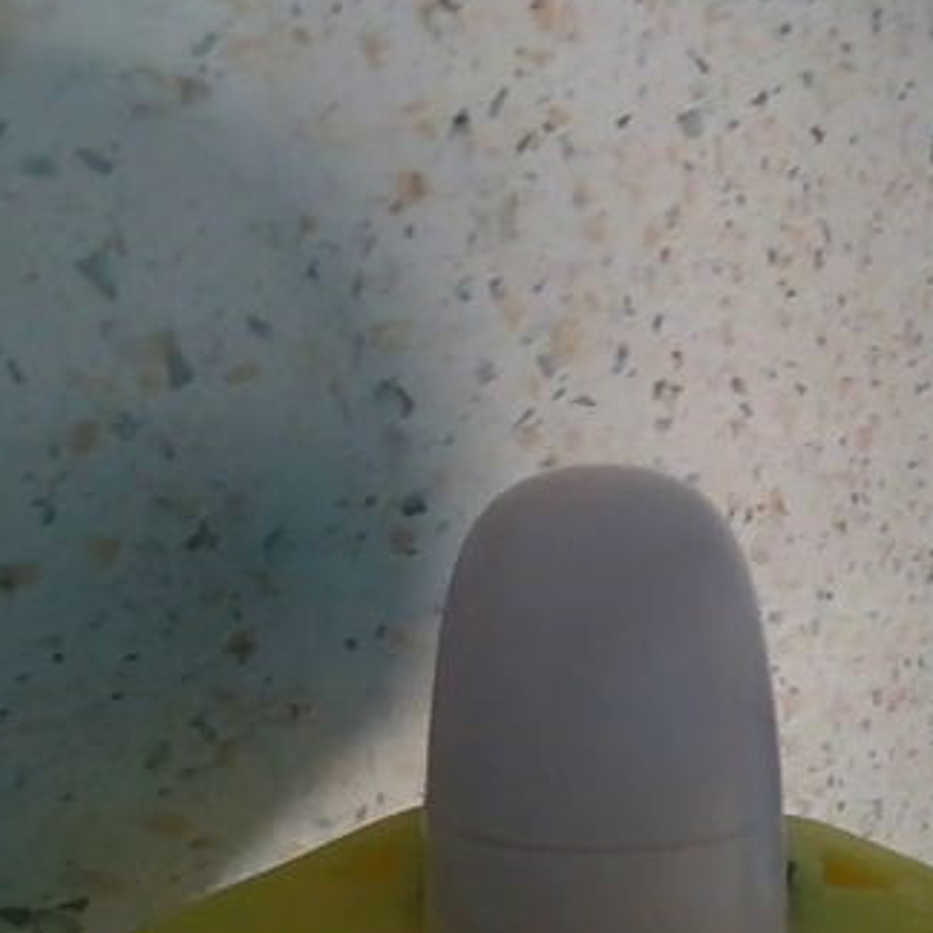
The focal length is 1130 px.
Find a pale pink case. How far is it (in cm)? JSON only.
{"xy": [603, 755], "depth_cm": 6.4}
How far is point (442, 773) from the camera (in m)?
0.068
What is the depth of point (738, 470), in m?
0.145
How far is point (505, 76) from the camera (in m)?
0.111
